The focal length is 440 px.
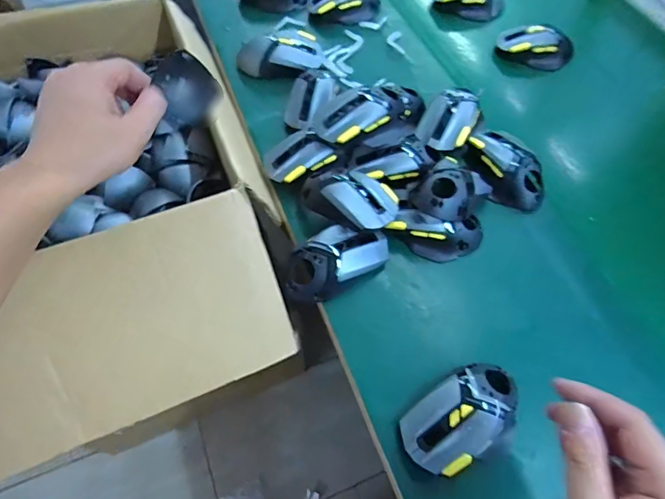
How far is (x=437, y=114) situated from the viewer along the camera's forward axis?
550 mm

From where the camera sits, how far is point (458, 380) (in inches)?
15.30

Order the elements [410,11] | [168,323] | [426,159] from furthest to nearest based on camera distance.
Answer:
[410,11], [426,159], [168,323]

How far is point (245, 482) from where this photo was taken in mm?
994

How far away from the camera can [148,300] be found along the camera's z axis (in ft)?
1.350

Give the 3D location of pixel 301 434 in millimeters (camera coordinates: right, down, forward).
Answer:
(-72, 435, 1023)

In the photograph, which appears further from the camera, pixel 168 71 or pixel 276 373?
pixel 276 373

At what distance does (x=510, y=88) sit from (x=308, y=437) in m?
0.918

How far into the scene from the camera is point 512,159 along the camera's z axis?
0.502m

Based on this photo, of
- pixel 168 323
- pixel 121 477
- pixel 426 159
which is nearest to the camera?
pixel 168 323

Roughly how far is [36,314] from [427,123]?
0.465m

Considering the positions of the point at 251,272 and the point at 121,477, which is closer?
the point at 251,272

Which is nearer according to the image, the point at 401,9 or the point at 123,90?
the point at 123,90

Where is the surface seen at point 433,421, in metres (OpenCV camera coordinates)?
(0.087, 0.148, 0.375)

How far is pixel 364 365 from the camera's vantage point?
1.520 ft

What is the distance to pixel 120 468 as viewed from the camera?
98.7 cm

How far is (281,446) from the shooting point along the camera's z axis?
1.020 meters

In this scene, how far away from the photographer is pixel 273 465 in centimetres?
100.6

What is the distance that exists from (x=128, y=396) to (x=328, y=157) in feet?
1.071

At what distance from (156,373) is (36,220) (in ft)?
0.583

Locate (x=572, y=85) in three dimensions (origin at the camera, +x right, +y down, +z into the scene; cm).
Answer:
(50.3, -34.5, 91.5)

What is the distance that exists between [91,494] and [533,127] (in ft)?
4.230

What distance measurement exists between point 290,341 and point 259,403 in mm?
678
